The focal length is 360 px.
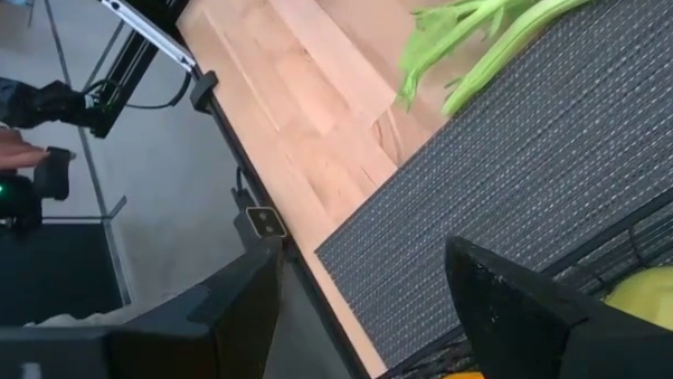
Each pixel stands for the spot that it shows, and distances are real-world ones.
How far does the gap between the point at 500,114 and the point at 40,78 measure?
4067 millimetres

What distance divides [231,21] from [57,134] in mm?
3054

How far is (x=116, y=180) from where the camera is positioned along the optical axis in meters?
2.236

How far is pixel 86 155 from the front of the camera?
2.514 meters

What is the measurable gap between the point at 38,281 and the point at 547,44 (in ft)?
7.424

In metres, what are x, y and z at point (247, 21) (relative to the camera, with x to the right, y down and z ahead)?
(-0.124, -0.234, 0.503)

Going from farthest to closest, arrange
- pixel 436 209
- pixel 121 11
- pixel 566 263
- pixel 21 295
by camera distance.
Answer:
pixel 21 295 > pixel 121 11 > pixel 436 209 > pixel 566 263

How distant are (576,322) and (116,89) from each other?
781mm

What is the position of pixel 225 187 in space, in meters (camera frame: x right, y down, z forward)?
(-0.509, -0.010, 1.659)

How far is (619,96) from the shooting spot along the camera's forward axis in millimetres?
267

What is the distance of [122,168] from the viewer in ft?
7.247

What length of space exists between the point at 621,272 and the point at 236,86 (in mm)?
466

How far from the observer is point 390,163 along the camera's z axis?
363 mm

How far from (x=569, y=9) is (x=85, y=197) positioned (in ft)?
9.081

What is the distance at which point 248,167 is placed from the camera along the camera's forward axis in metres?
0.474

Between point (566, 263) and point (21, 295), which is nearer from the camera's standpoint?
point (566, 263)

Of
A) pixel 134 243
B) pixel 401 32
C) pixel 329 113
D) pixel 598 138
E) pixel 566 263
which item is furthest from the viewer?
pixel 134 243

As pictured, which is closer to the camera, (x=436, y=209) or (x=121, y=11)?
(x=436, y=209)

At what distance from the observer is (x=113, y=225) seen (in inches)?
86.26

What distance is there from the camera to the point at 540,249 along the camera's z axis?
0.285 m

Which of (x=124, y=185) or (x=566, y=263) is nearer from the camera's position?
(x=566, y=263)

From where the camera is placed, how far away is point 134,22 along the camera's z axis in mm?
537

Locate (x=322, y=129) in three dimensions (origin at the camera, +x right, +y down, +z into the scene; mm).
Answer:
(-16, -69, 414)
